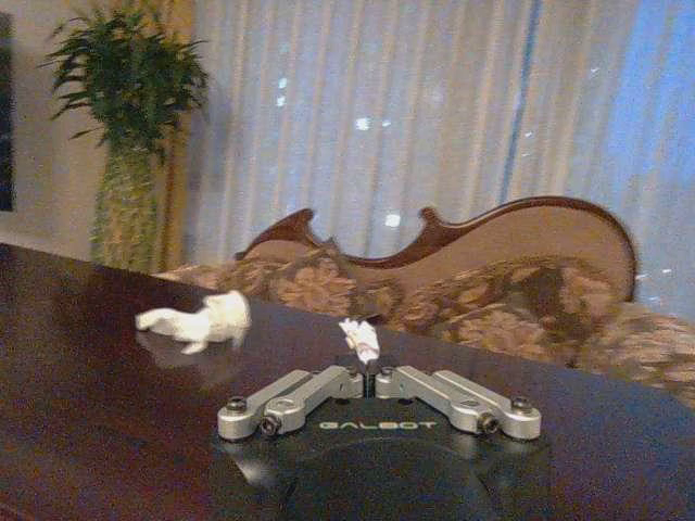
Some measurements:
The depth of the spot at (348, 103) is 99.9 inches.
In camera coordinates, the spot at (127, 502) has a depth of 9.5 inches.
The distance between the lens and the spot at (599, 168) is 85.1 inches.
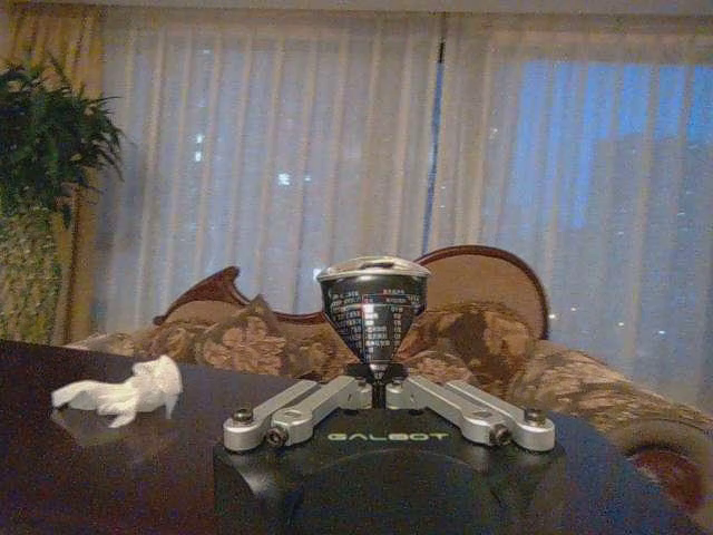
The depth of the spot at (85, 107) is 78.3 inches.
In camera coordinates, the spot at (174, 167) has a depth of 105.8 inches.
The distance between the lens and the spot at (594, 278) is 93.0 inches.
